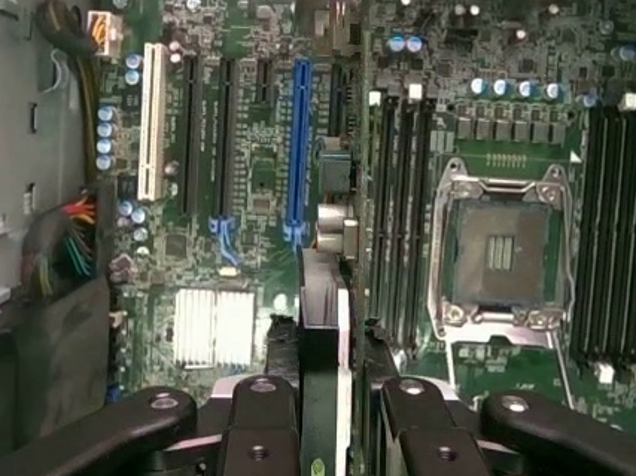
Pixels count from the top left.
Would pulling the motherboard at [475, 122] to the left bring it closer to the centre of the photo? yes
Measuring x from the photo's centre, increasing to the left, is the motherboard at [475, 122]'s horizontal error positive or negative? negative
